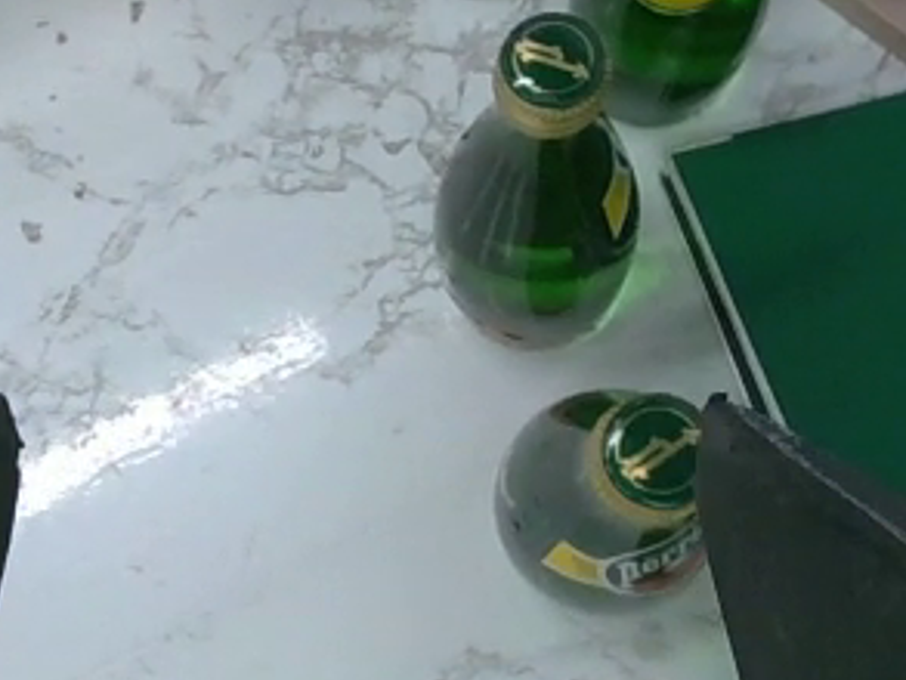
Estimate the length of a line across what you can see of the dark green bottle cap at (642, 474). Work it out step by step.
Real size ≈ 2.7 cm
Opposite edges: (639, 518), (650, 395)
Size in pixels = √((650 - 639)² + (518 - 395)²) = 123 px
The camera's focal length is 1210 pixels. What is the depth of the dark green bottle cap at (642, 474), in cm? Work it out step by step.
Depth = focal length × real size / size in pixels = 1210 × 2.7 / 123 = 26.6 cm
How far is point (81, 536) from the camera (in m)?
0.454
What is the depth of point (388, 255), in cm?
47.3
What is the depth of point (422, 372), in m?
0.459
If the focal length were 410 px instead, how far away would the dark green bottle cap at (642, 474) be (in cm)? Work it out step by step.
Depth = focal length × real size / size in pixels = 410 × 2.7 / 123 = 9.0 cm
